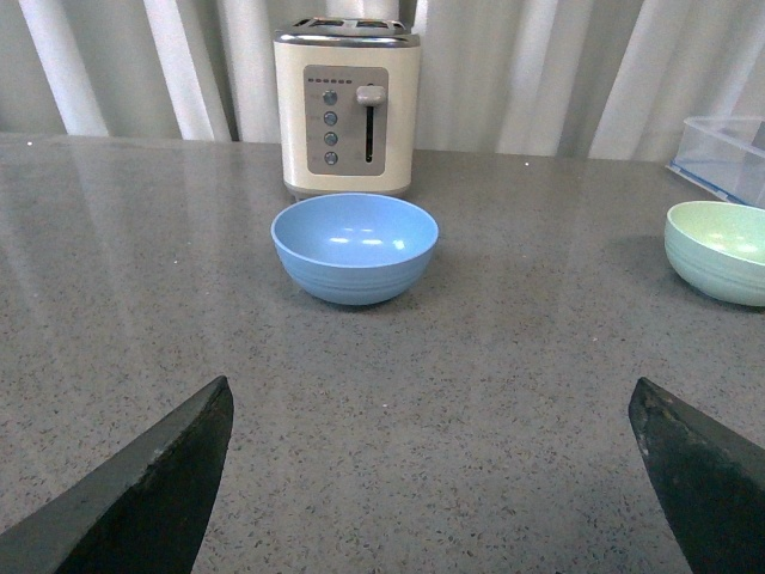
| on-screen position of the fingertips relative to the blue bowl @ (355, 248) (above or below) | Below. |
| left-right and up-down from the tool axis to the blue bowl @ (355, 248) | Left by 3.4 centimetres, then down by 12.5 centimetres. |
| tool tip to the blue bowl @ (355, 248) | 37.2 centimetres. |
